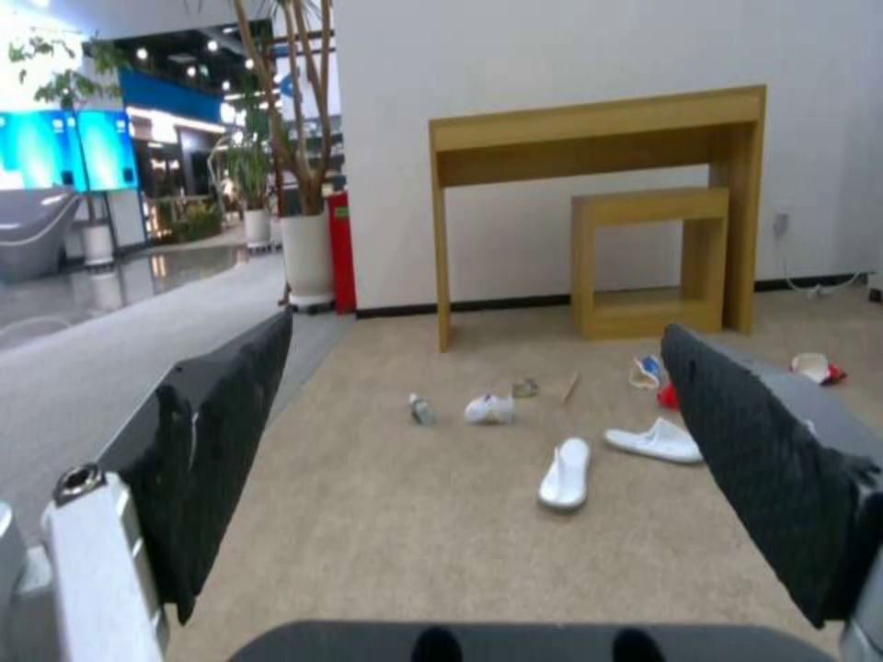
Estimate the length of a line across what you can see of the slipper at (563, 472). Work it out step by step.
True size ~ 9.2 cm
Opposite edges: (547, 471), (586, 475)
Apparent size = sqrt((586 - 547)**2 + (475 - 471)**2) = 39 px
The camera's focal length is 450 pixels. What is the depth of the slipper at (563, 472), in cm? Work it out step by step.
Distance = focal length * true size / apparent size = 450 * 9.2 / 39 = 106.2 cm
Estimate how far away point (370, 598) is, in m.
0.841
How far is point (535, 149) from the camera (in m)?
1.918
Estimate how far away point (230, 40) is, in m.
7.276
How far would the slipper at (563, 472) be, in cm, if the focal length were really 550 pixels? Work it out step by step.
Distance = focal length * true size / apparent size = 550 * 9.2 / 39 = 129.7 cm
